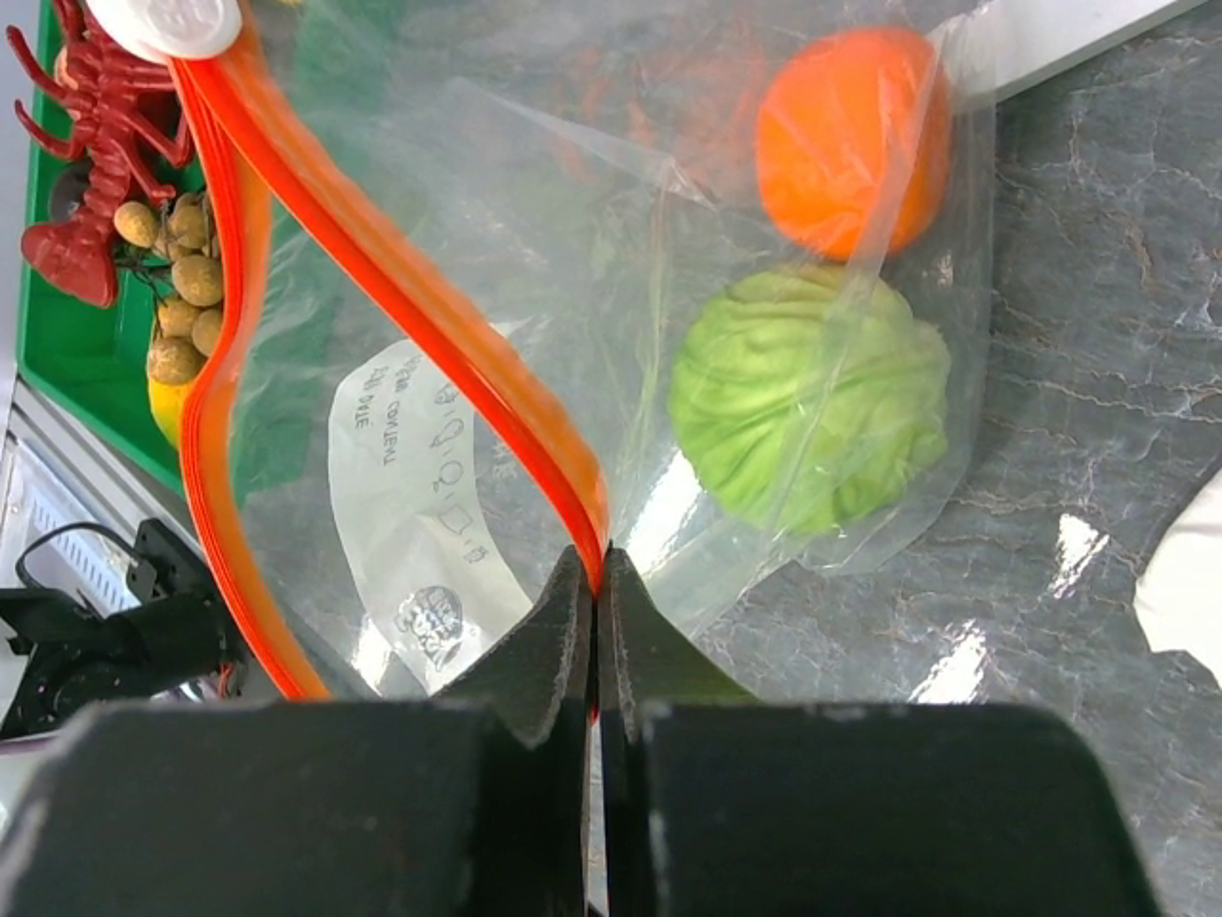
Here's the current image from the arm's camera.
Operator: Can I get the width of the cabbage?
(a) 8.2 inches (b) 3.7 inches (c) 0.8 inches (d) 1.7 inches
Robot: (b)
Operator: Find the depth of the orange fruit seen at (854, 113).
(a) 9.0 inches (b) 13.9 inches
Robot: (a)
